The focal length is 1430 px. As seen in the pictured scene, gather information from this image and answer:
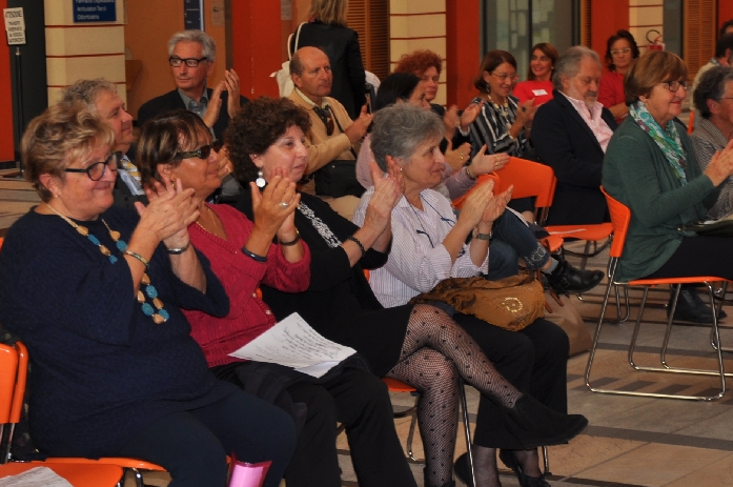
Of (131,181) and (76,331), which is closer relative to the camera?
(76,331)

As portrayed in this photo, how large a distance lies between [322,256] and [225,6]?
10699 millimetres

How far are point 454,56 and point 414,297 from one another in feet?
42.3

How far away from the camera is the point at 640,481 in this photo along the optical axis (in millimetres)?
4922

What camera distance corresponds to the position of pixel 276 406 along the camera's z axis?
3.81 m

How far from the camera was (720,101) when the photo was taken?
6.58 metres

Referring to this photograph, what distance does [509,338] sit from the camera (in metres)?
4.63

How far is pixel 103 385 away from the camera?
359 centimetres

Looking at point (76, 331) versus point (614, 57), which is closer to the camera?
point (76, 331)

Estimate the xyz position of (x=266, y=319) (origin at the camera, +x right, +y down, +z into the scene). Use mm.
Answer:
(-297, 225, 4246)

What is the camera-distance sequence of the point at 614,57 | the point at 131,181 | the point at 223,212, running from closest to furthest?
the point at 223,212, the point at 131,181, the point at 614,57

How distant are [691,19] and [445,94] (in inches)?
255

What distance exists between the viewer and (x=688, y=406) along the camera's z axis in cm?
592

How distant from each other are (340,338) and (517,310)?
0.64m

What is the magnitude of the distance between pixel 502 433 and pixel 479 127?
4206 mm

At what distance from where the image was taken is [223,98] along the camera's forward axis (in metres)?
7.32

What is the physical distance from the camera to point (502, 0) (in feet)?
60.8

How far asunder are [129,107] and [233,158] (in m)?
13.7

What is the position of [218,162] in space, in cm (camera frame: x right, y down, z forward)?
(-44, -24, 423)

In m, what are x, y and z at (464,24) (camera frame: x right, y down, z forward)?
(1.19, -2.67, 17.50)

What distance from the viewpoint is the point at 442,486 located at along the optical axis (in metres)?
4.33

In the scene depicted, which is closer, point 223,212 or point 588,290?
point 223,212

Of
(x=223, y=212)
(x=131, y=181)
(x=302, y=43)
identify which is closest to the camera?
(x=223, y=212)
